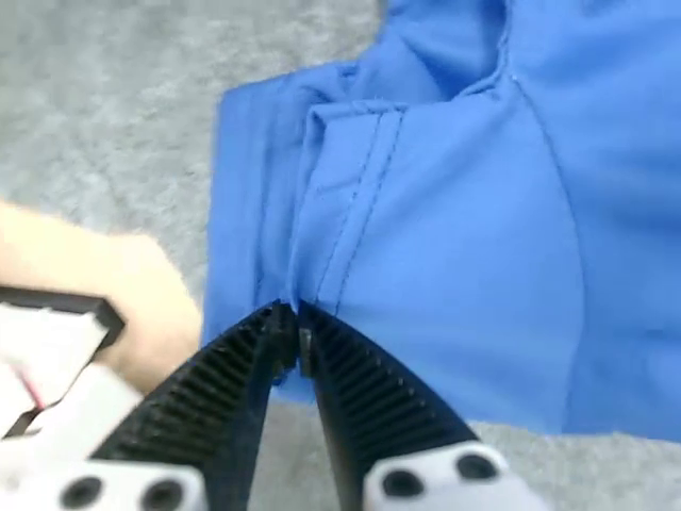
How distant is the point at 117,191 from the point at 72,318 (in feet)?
0.158

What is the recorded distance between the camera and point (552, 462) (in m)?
0.211

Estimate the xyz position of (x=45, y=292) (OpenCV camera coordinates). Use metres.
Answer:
(-0.105, 0.015, 0.177)

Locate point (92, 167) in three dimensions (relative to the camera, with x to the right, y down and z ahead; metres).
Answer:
(-0.080, -0.027, 0.160)

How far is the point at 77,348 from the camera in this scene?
0.554 feet

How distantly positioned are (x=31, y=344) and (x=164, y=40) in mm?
112

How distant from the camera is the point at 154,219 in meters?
0.168

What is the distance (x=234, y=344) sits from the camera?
11.1cm

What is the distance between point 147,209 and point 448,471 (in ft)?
0.430

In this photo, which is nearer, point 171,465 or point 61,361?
point 171,465

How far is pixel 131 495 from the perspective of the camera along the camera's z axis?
0.072 meters

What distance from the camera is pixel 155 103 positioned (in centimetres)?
15.0

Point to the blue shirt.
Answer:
[458,213]

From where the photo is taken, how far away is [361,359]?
10.8 centimetres

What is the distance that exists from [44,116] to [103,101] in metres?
0.020

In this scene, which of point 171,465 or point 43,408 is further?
point 43,408

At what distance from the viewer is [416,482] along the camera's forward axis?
76 mm
